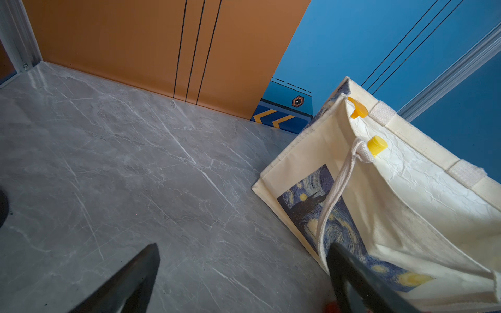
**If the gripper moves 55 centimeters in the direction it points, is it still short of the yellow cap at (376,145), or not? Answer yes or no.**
No

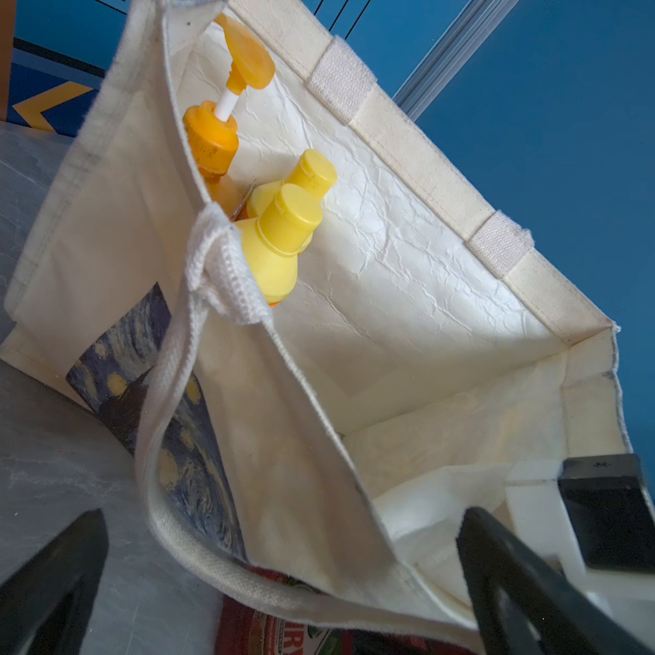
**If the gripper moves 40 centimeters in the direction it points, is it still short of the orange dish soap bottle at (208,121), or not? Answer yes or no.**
No

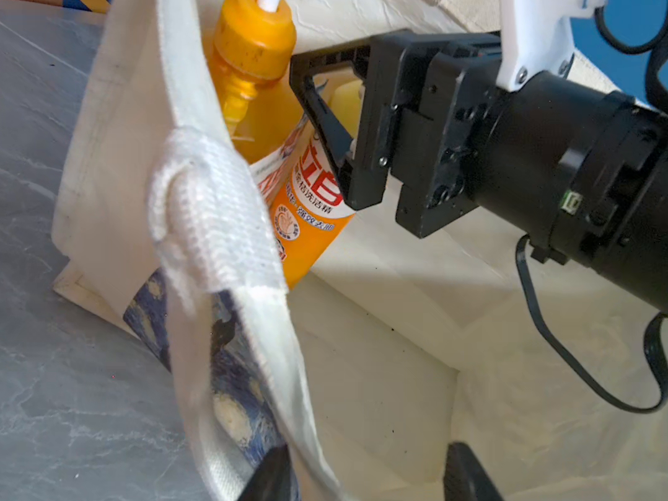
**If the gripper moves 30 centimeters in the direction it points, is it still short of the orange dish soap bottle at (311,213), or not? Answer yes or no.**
No

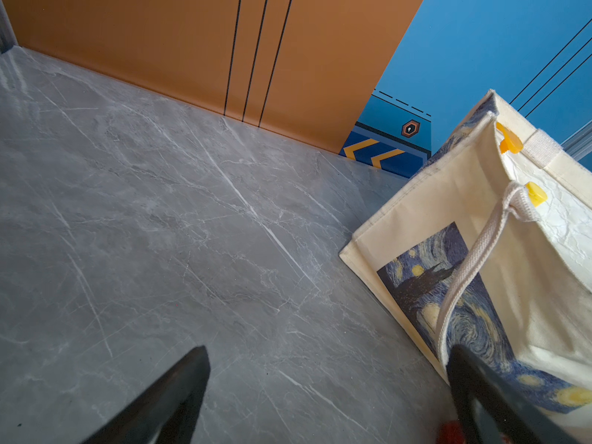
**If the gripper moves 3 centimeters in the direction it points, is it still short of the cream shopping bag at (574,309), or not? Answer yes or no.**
Yes

